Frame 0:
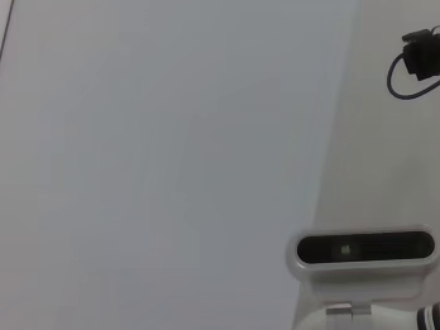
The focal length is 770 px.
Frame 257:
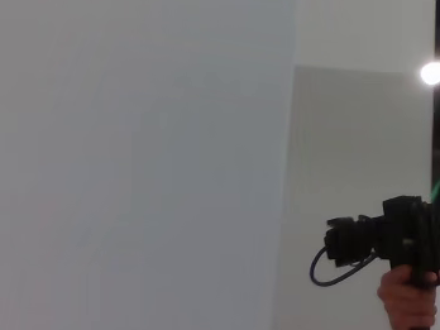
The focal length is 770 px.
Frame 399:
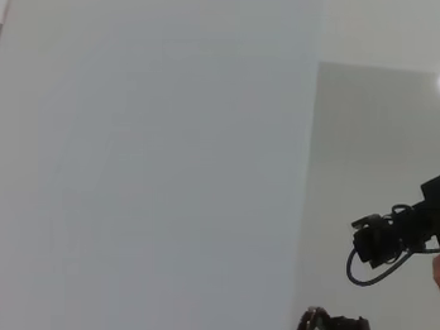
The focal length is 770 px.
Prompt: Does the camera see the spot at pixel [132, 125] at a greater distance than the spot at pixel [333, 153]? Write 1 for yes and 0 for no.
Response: 0

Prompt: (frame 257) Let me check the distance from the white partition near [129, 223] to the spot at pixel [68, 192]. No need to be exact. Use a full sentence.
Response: A string stretched from the white partition near [129, 223] to the spot at pixel [68, 192] would measure 8 cm.

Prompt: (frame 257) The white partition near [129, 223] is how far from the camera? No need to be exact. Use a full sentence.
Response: The distance between the lens and the white partition near [129, 223] is 89 cm.

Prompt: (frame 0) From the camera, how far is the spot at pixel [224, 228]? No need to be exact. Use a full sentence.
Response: Measured from the camera, the spot at pixel [224, 228] is 87 cm away.

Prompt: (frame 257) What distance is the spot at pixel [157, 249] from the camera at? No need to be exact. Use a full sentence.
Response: From the lens, the spot at pixel [157, 249] is about 88 cm away.

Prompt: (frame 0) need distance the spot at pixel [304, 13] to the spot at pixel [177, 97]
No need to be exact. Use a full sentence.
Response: Taking depth into account, the spot at pixel [304, 13] and the spot at pixel [177, 97] are 18 cm apart.

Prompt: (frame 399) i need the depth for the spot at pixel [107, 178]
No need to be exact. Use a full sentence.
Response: The camera sees the spot at pixel [107, 178] at a depth of 87 cm.

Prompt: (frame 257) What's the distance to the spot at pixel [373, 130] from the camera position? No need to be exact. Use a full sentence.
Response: The spot at pixel [373, 130] appears at a camera distance of 199 cm.

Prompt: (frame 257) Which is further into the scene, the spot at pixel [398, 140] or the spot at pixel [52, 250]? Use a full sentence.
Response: Of the spot at pixel [398, 140] and the spot at pixel [52, 250], the more distant from the viewpoint is the spot at pixel [398, 140].

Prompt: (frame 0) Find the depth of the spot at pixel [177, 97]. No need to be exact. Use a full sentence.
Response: The depth of the spot at pixel [177, 97] is 88 cm.

